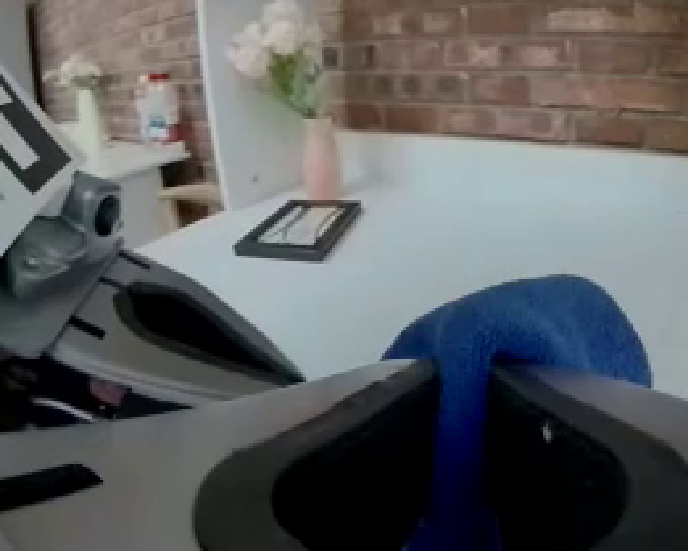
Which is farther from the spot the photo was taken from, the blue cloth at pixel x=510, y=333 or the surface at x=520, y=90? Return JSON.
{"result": "surface at x=520, y=90"}
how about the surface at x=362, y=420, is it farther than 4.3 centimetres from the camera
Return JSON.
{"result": true}
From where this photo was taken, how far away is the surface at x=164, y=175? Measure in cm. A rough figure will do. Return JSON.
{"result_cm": 111}
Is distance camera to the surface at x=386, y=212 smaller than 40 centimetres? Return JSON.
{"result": false}
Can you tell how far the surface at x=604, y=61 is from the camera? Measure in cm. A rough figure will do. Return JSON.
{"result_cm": 44}
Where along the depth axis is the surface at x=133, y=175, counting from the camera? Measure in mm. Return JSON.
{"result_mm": 1029}
